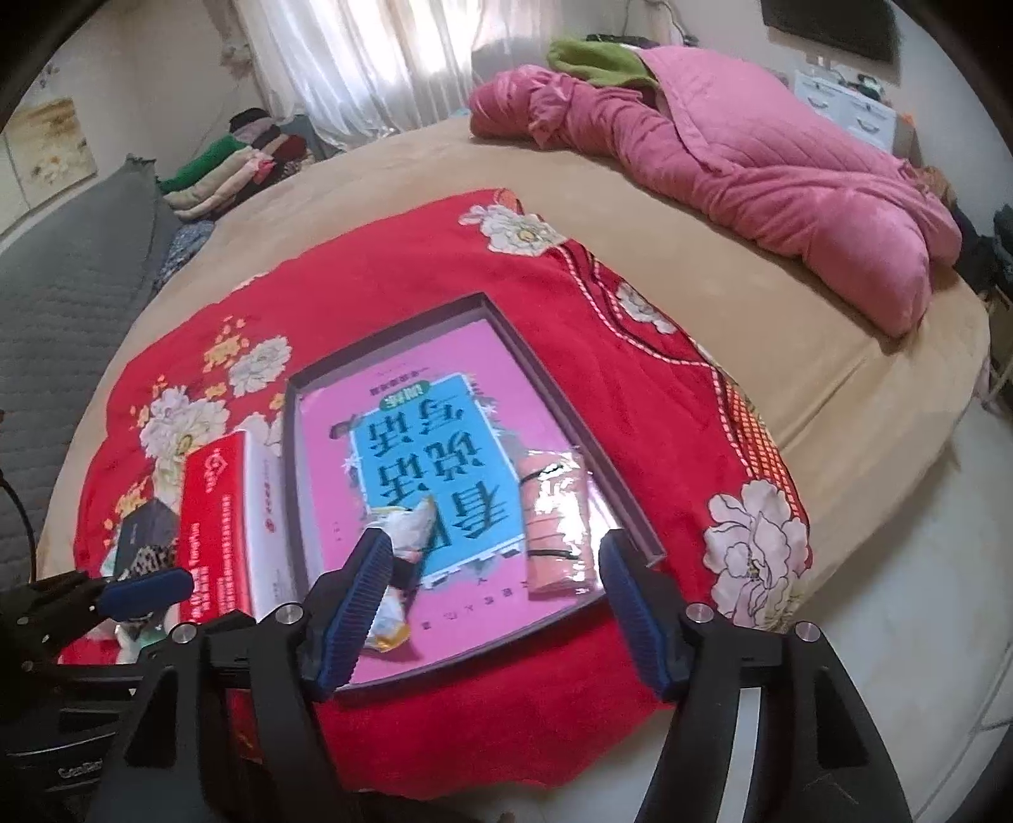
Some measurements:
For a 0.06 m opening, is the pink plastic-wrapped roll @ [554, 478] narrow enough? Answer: Yep
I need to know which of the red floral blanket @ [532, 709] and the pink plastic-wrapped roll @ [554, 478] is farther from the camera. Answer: The pink plastic-wrapped roll
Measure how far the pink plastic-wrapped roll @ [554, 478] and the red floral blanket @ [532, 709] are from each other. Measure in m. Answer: 0.151 m
